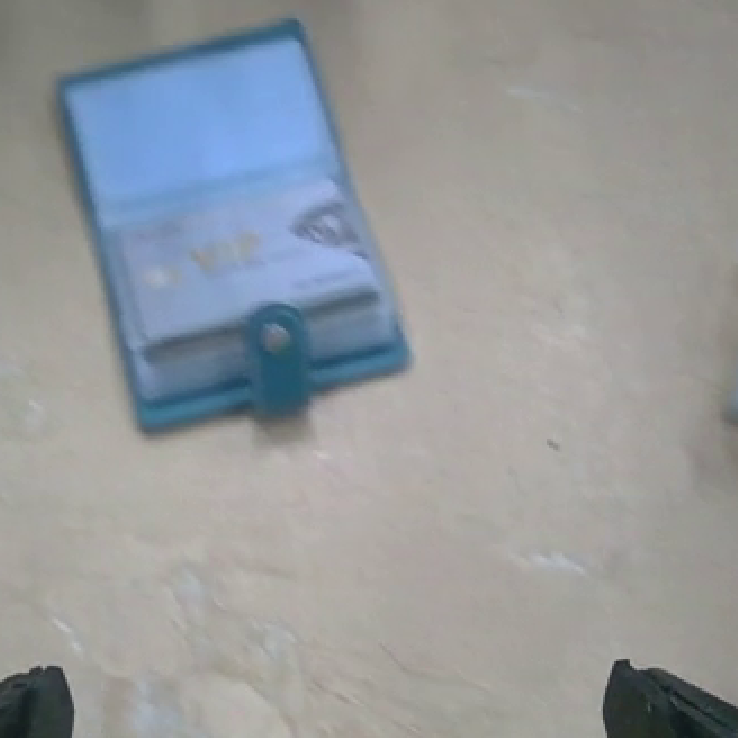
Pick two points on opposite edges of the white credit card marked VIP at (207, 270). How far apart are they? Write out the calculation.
Actual size ~ 9.0 cm
Edge pixels: (125, 291), (359, 234)
Size in pixels = sqrt((359 - 125)**2 + (291 - 234)**2) = 241 px
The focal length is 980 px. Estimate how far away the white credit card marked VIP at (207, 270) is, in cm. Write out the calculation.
Distance = focal length * actual size / size in pixels = 980 * 9.0 / 241 = 36.6 cm
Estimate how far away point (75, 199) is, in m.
0.392
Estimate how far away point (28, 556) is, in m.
0.344
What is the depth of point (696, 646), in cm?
34.0
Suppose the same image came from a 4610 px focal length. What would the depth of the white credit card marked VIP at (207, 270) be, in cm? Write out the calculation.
Distance = focal length * actual size / size in pixels = 4610 * 9.0 / 241 = 172.2 cm
